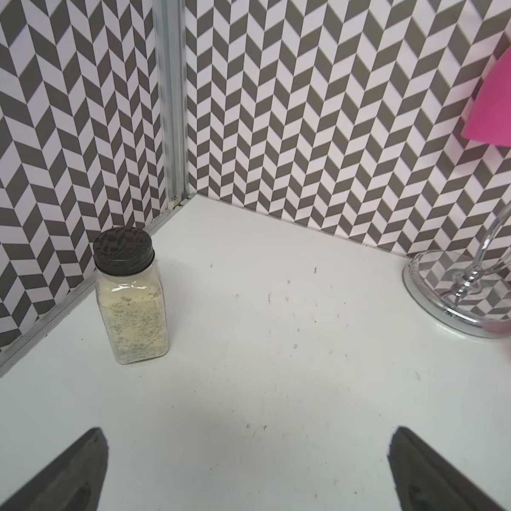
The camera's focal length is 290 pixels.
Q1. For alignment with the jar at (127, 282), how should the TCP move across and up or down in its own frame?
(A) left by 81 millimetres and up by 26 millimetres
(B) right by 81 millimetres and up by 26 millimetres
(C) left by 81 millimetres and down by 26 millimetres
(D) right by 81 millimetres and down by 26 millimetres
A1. C

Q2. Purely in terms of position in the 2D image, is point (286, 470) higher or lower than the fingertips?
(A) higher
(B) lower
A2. B

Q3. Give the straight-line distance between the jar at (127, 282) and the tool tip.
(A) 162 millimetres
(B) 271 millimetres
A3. A

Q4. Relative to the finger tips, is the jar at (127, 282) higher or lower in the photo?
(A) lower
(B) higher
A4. B

